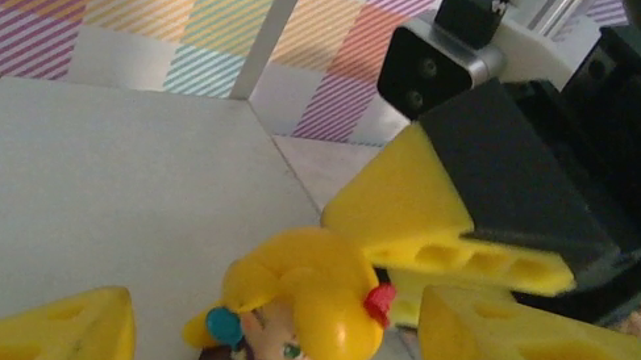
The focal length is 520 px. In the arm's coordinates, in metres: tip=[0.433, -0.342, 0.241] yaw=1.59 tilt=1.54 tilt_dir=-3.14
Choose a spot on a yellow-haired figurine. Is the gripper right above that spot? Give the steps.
Yellow-haired figurine: at (298, 319)
Spot straight below the gripper: below the picture
Gap right in the picture ≈ 0.009 m
Gap up in the picture ≈ 0.008 m
Picture right, in the arm's axes = (cos(yaw), sin(yaw)) = (cos(1.59), sin(1.59)) = (-0.019, 1.000)
Picture up, in the arm's axes = (-sin(yaw), cos(yaw)) = (-1.000, -0.019)
Move = gap right × picture right + gap up × picture up = 0.009 × (-0.019, 1.000) + 0.008 × (-1.000, -0.019) = (-0.008, 0.009) m
Goal = tip + move = (0.433, -0.342) + (-0.008, 0.009) = (0.425, -0.333) m
Length of the move = √((-0.008)² + 0.009²) = 0.012 m
Lined up (within 0.02 m)? 0.012 < 0.02, so yes
